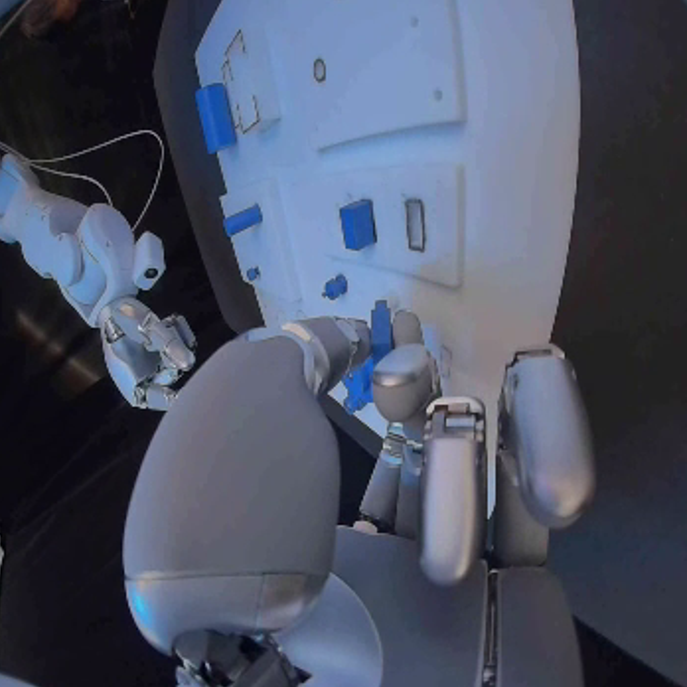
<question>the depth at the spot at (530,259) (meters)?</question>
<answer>Roughly 0.106 m.</answer>
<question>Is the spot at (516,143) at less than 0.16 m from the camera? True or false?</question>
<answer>True.</answer>
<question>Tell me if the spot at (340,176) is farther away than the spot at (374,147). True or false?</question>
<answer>True.</answer>
